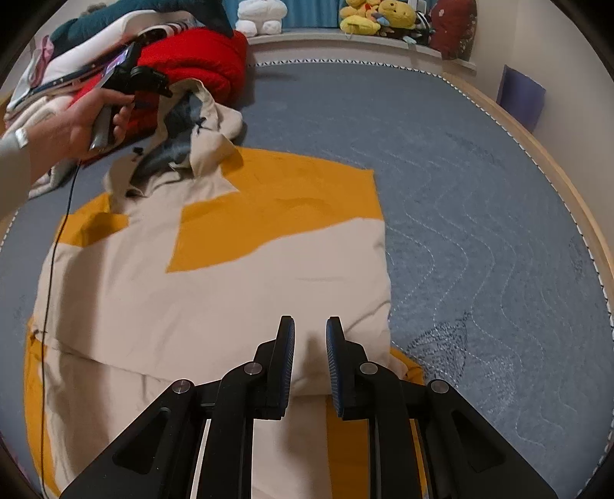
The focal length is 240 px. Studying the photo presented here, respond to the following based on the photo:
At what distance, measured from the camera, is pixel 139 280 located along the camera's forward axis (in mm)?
226

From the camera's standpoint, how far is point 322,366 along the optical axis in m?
0.173

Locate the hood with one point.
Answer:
[207, 114]

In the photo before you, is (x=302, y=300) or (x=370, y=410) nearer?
(x=370, y=410)

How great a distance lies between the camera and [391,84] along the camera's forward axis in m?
0.577

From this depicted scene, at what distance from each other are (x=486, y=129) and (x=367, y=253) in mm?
619

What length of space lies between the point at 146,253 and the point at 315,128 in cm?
36.1

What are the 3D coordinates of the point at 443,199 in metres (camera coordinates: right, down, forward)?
(0.199, -0.089, 0.299)

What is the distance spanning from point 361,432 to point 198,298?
0.193m

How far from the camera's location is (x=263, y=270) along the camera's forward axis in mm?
225

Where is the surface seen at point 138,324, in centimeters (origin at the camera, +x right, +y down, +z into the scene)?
(-17.9, 6.8, 19.7)

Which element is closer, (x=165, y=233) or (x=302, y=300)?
(x=302, y=300)

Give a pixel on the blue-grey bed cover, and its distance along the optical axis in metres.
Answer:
[479,214], 0.285 metres

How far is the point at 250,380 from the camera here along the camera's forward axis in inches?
2.73

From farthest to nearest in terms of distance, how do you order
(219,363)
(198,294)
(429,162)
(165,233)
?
(429,162), (165,233), (198,294), (219,363)

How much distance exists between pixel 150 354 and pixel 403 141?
1.654 ft

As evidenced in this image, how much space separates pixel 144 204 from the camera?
0.288 metres

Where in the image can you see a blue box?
(522, 96)

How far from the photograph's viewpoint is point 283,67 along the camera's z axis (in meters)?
0.689

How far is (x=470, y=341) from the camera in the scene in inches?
7.68
